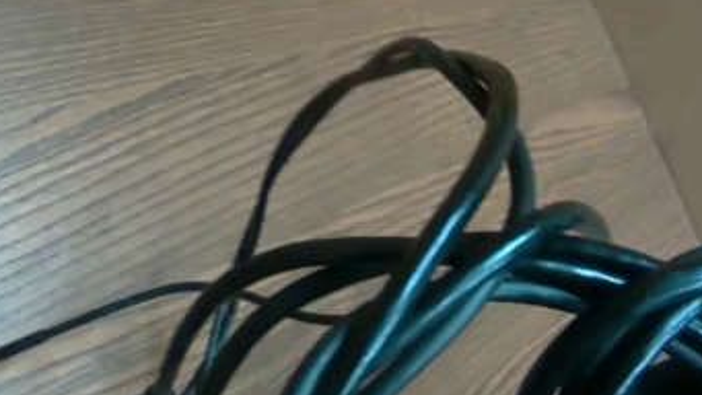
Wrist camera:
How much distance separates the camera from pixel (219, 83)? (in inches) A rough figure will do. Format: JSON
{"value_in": 17}
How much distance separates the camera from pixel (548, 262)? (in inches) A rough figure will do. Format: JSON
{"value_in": 4}
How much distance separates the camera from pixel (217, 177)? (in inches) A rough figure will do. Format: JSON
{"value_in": 16}
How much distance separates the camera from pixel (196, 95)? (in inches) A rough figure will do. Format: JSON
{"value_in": 17}
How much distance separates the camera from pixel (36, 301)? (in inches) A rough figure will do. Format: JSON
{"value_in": 12}
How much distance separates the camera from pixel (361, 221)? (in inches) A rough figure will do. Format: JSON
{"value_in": 19}
